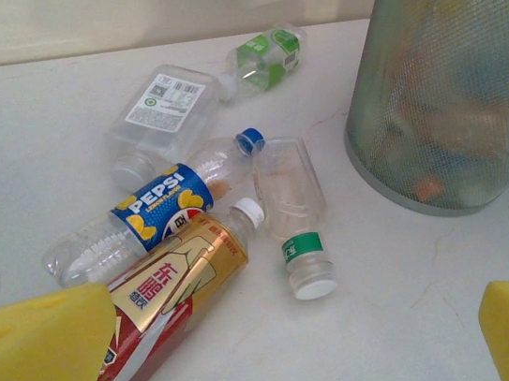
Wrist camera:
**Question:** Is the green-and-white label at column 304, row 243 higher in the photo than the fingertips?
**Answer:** Yes.

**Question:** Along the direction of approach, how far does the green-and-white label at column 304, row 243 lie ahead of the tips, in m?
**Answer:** 0.196m or so.

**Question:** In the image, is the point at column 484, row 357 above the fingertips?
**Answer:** No.

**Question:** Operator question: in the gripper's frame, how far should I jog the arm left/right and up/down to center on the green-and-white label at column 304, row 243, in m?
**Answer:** Move 0.009m right and 0.134m down.

